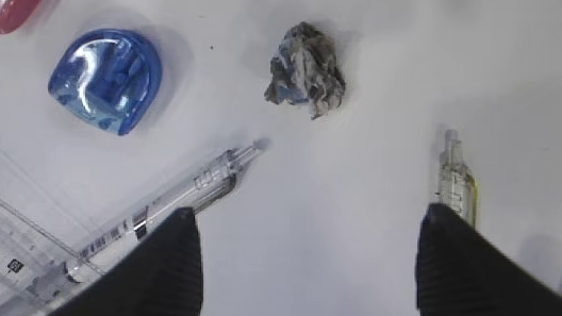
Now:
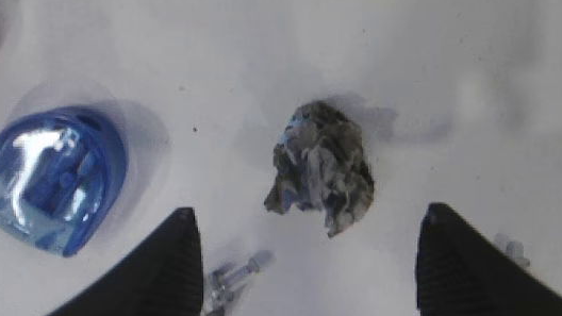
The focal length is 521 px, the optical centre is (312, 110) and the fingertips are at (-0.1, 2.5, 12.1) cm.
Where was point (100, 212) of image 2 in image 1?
[145, 102]
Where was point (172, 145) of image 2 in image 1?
[196, 58]
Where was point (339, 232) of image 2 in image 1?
[319, 116]
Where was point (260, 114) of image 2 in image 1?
[260, 36]
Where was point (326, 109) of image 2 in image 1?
[308, 28]
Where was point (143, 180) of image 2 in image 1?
[174, 85]
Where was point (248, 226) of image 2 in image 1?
[252, 117]
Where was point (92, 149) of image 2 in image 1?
[139, 55]
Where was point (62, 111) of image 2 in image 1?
[115, 29]
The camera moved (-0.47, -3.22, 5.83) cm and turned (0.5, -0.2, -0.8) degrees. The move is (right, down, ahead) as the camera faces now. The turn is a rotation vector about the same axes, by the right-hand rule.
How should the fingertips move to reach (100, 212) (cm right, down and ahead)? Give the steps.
In image 1: (145, 102)
Lens distortion: small
Without the rotation = (145, 102) rotated by (-0.5, 0.2, 0.8) degrees = (147, 104)
Disparity in y = 104 - 212 = -108 px
Pixels from centre = 104 - 110 = -6 px
Depth = (focal length · move down - pixels from centre · move ahead) / disparity = (521 · (-3.22) - (-6) · 5.83) / (-108) = (-1677.62 - (-34.98)) / (-108) = -1642.64 / (-108) = 15.2 cm
Right of the camera = (x - centre x) · depth / focal length = (100 - 312) · 15.2 / 521 = -6.2 cm
Down from the camera = (y - centre y) · depth / focal length = (212 - 110) · 15.2 / 521 = 3.0 cm
Offset = (right, down, depth) - fingertips = (-6.2, 3.0, 15.2) - (-0.1, 2.5, 12.1) = (-6.1, 0.5, 3.1) cm
If I closed now, would that point be between the fingertips? no
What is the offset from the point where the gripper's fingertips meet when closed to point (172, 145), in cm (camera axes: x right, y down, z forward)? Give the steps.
In image 1: (196, 58)
Lens distortion: small
Without the rotation = (196, 58) rotated by (-0.5, 0.2, 0.8) degrees = (199, 61)
Disparity in y = 61 - 145 = -84 px
Pixels from centre = 61 - 110 = -49 px
Depth = (focal length · move down - pixels from centre · move ahead) / disparity = (521 · (-3.22) - (-49) · 5.83) / (-84) = (-1677.62 - (-285.67)) / (-84) = -1391.95 / (-84) = 16.6 cm
Right of the camera = (x - centre x) · depth / focal length = (172 - 312) · 16.6 / 521 = -4.5 cm
Down from the camera = (y - centre y) · depth / focal length = (145 - 110) · 16.6 / 521 = 1.1 cm
Offset = (right, down, depth) - fingertips = (-4.5, 1.1, 16.6) - (-0.1, 2.5, 12.1) = (-4.4, -1.4, 4.5) cm
If I closed now, would that point be between the fingertips? no
